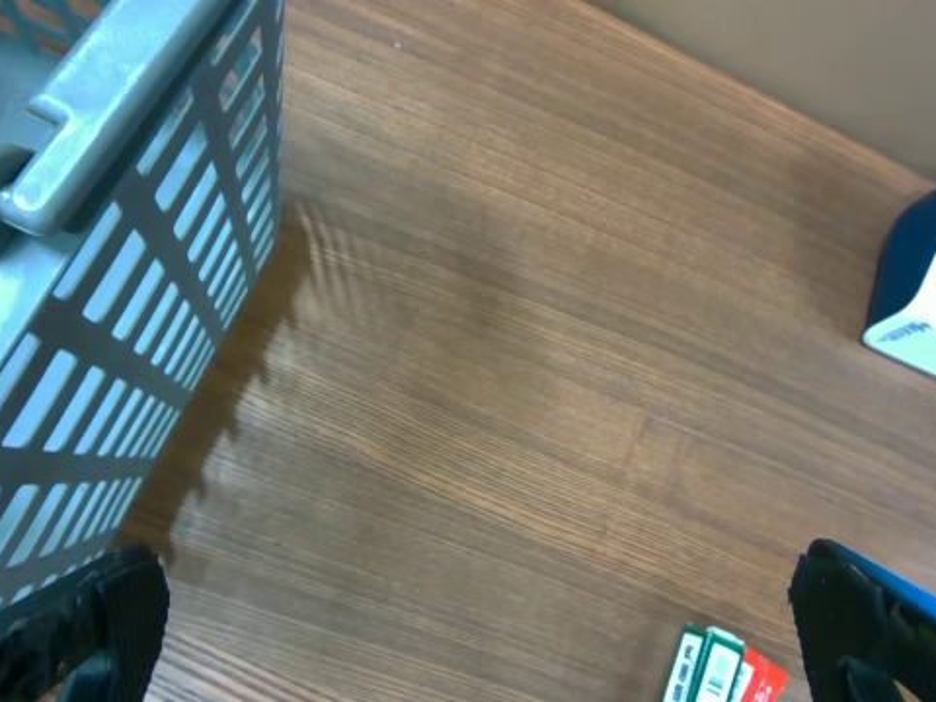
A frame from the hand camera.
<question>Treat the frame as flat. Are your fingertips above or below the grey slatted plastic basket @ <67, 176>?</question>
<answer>below</answer>
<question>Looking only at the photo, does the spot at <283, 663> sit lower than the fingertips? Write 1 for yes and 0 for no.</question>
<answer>1</answer>
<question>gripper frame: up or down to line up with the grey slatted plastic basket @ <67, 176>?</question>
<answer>up</answer>
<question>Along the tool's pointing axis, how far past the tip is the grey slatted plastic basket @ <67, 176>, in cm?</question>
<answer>4.7 cm</answer>
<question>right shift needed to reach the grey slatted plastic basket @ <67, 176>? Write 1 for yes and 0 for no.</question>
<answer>0</answer>
